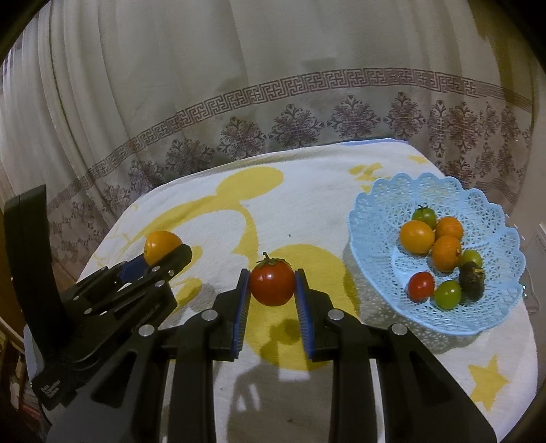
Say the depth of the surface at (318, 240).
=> 26.8 cm
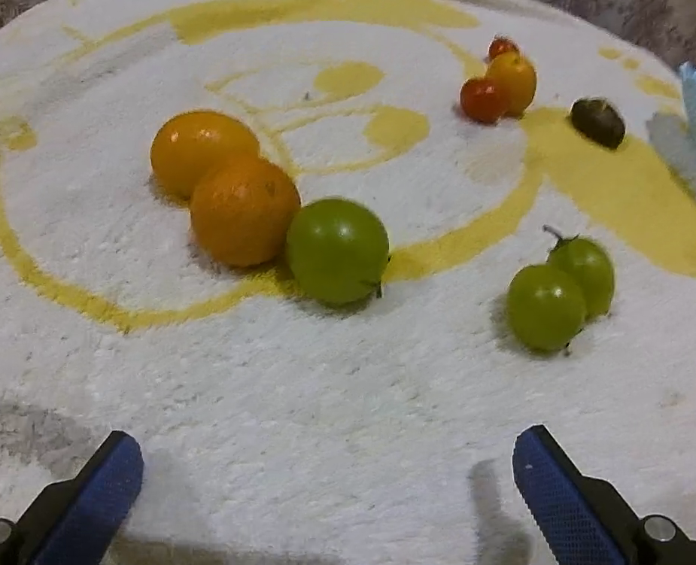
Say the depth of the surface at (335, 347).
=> 14.5 cm
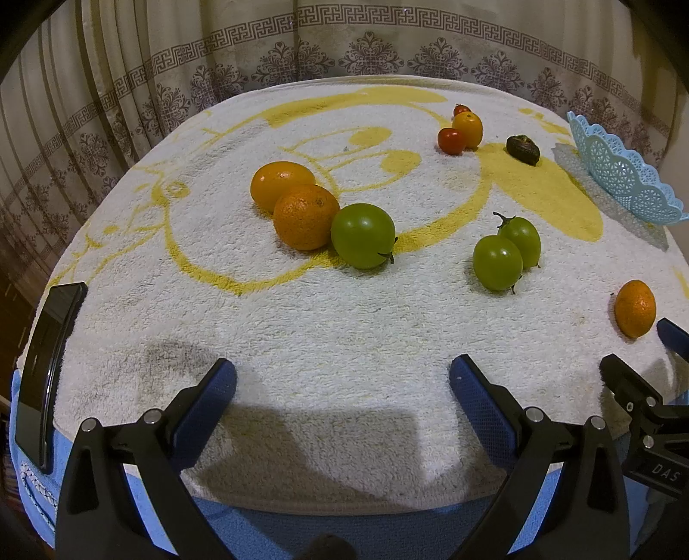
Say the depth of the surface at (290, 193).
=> 13.8 cm
